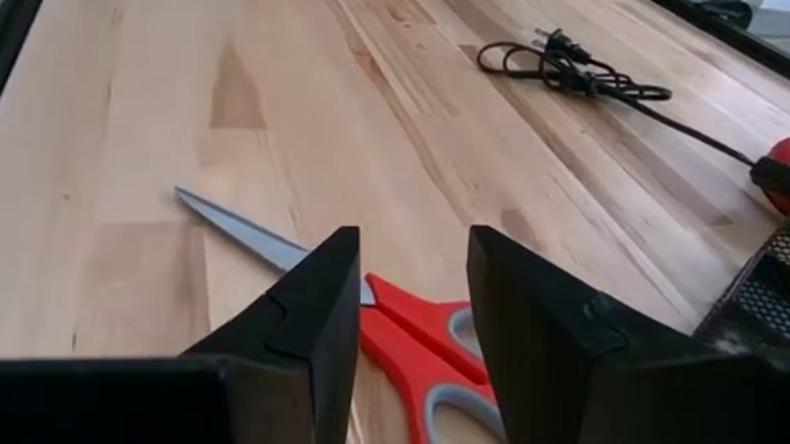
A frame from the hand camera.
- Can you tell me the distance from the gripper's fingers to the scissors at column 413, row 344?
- That's about 100 mm.
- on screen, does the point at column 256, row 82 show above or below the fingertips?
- The point at column 256, row 82 appears above the fingertips in the shot.
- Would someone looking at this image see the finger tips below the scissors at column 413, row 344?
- No.
